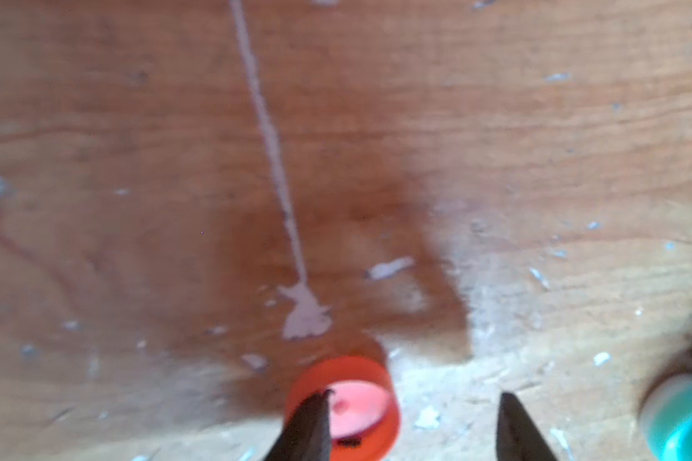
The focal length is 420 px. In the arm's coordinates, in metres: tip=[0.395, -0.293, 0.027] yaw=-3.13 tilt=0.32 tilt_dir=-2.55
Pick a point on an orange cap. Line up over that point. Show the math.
Orange cap: at (365, 411)
Where the gripper would land: (404, 404)
Error right in the image ≈ -0.009 m
Error up in the image ≈ 0.000 m
Image right, in the arm's axes = (cos(yaw), sin(yaw)) = (cos(-3.13), sin(-3.13)) = (-1.000, -0.012)
Image up, in the arm's axes = (-sin(yaw), cos(yaw)) = (0.012, -1.000)
Move = error right × image right + error up × image up = -0.009 × (-1.000, -0.012) + 0.000 × (0.012, -1.000) = (0.009, 0.000) m
Target = tip + move = (0.395, -0.293) + (0.009, 0.000) = (0.404, -0.293) m
Distance to move = √(0.009² + 0.000²) = 0.009 m
Lined up already (within 0.02 m)? 0.009 < 0.02, so yes
